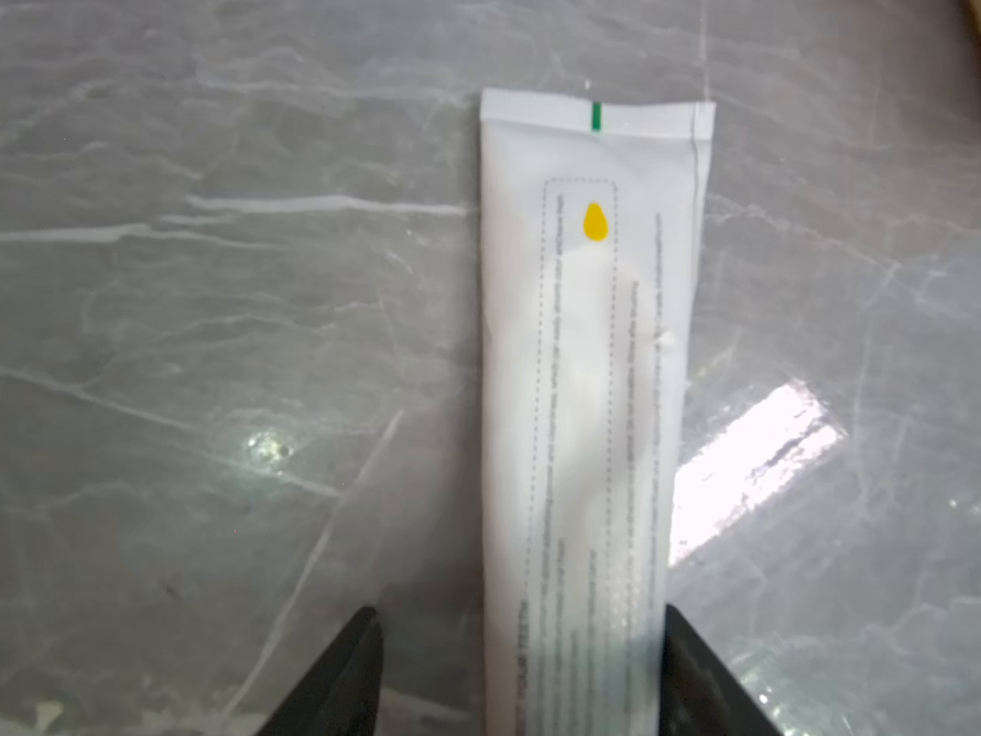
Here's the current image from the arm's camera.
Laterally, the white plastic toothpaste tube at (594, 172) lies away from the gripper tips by 0.6 inches right.
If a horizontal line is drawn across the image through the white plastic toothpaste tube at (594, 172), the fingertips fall below it.
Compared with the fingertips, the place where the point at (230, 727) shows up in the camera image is lower.
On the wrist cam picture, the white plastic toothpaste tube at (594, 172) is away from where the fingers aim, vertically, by 3.2 inches up.
